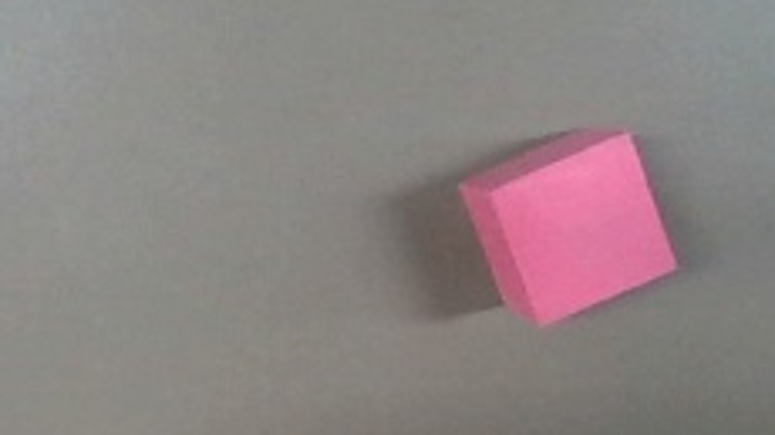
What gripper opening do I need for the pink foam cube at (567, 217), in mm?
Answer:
66 millimeters.
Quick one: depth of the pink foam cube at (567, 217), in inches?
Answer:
20.3 inches.
